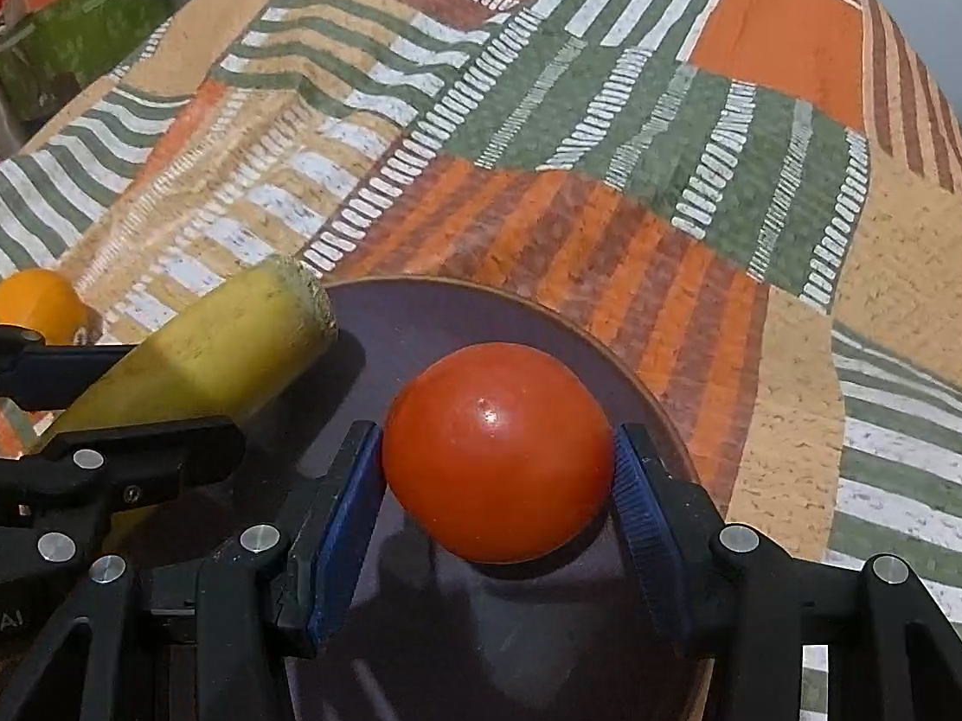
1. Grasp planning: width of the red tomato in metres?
0.046
